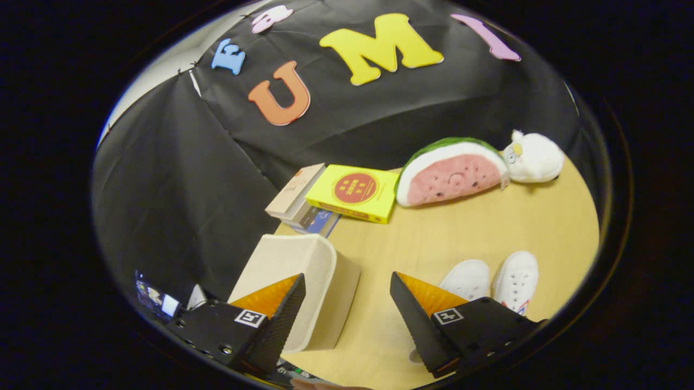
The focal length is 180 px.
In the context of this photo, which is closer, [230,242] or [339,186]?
[339,186]

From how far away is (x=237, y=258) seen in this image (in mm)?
782

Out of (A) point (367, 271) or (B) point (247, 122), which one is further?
(B) point (247, 122)

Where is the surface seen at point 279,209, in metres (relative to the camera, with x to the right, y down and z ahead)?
(-0.225, 0.037, 0.509)

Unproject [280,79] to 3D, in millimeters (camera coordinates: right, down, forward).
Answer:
(-276, -523, 467)

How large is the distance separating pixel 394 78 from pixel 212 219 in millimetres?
1073

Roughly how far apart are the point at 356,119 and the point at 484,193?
47.1cm

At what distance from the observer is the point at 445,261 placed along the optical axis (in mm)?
285

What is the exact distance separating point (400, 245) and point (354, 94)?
521 mm

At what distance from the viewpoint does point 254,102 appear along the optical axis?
1.876ft

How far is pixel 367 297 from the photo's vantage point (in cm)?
29.6

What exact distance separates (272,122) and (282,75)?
0.831ft

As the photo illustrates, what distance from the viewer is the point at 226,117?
657 mm

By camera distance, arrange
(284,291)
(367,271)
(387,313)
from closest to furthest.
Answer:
(284,291)
(387,313)
(367,271)

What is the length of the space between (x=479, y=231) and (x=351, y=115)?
0.537m

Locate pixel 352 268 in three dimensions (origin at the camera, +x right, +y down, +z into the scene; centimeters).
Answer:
(0.1, 15.5, 31.6)

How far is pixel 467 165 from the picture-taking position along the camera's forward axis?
1.020ft

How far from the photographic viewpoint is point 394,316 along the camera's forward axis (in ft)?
0.789

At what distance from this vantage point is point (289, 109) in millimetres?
567

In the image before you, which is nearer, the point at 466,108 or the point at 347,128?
the point at 466,108

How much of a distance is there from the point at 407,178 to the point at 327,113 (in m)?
0.393

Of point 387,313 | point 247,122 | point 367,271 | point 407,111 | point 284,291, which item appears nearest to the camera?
point 284,291

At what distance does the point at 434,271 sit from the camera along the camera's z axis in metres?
0.280
